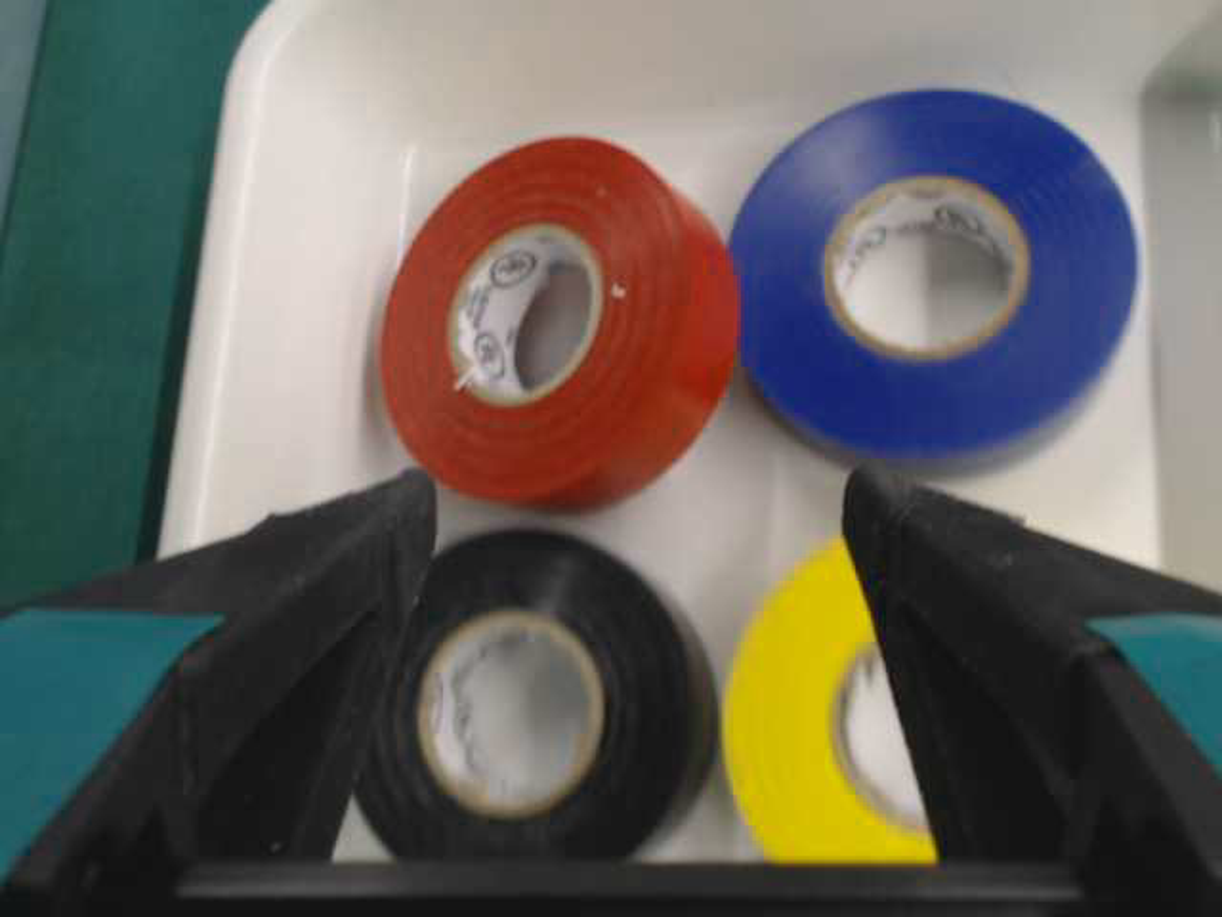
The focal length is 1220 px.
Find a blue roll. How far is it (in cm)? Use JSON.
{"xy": [1028, 182], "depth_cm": 22.3}
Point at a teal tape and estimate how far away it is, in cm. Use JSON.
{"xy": [79, 669], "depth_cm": 9.5}
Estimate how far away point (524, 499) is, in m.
0.22
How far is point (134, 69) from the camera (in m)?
0.31
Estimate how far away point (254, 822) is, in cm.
12.7
